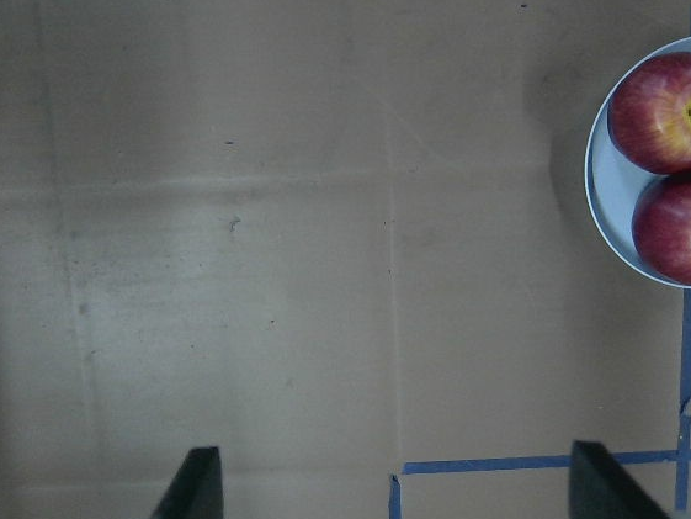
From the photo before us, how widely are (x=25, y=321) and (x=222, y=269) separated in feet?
0.535

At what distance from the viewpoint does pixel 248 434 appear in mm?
465

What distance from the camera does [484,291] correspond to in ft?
1.454

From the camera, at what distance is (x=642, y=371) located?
451 millimetres

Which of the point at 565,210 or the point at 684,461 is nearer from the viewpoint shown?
the point at 565,210

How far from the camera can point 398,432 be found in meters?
0.462

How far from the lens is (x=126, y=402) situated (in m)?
0.463

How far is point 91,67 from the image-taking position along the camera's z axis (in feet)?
1.389

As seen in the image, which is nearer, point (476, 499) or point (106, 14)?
point (106, 14)

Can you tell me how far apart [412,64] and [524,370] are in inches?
9.95

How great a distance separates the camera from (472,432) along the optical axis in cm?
46.1

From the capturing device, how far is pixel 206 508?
0.433ft

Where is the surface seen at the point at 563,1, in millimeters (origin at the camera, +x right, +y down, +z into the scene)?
(159, -188, 409)

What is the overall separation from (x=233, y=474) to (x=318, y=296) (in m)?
0.164

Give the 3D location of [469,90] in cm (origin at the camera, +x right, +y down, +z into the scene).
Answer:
(9.3, -12.6, 42.0)

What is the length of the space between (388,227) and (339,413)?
15.5 centimetres

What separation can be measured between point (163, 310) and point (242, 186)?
4.56 inches

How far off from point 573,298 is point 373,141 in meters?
0.198

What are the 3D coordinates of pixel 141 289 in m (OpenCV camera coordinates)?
(-0.160, 0.023, 0.448)

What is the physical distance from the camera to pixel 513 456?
1.521 ft
